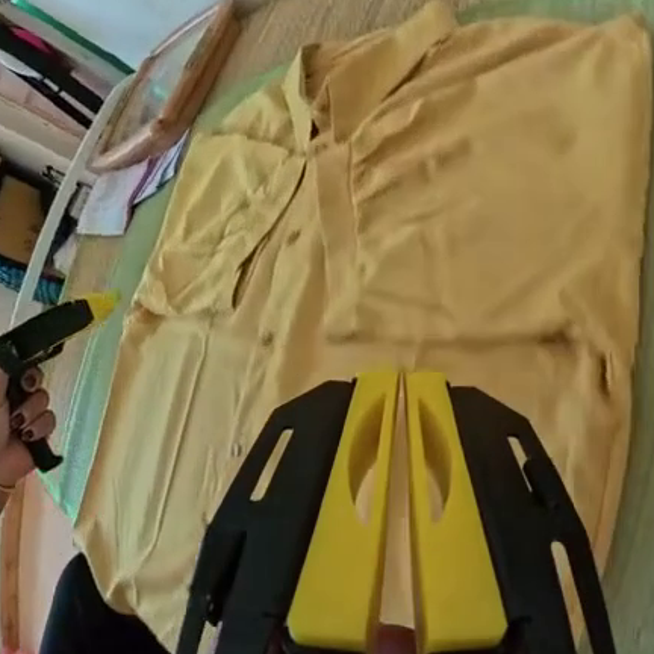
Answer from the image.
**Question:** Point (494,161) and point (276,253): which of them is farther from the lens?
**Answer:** point (276,253)

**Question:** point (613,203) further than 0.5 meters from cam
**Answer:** Nope.

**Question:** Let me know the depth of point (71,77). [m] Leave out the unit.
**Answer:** 0.93

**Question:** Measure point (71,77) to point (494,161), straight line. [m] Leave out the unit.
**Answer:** 1.16

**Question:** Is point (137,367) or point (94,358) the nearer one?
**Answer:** point (137,367)

